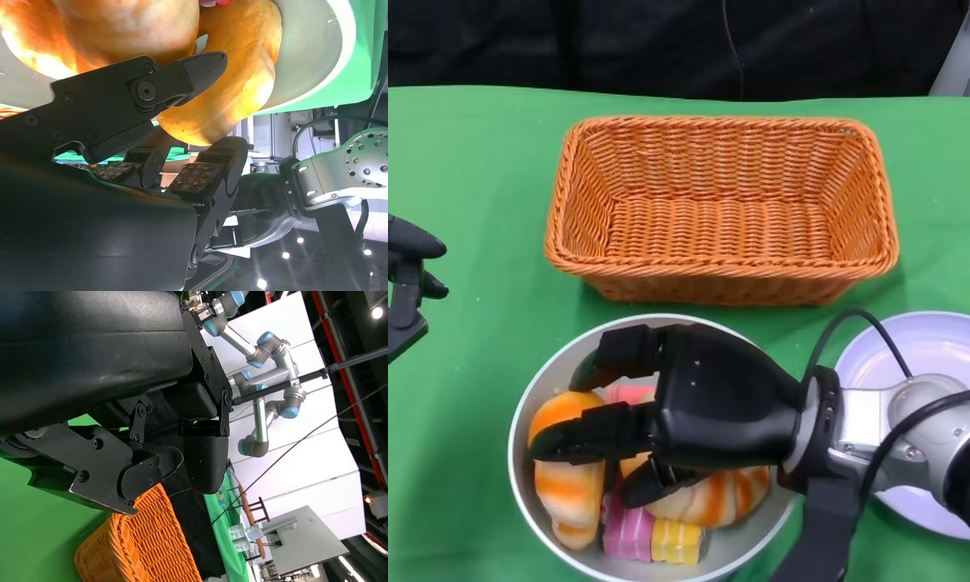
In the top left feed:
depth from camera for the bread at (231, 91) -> 12.6 cm
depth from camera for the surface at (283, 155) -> 261.5 cm
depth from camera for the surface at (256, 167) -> 280.3 cm
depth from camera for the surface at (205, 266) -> 448.7 cm
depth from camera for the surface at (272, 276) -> 396.4 cm
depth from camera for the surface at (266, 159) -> 247.7 cm
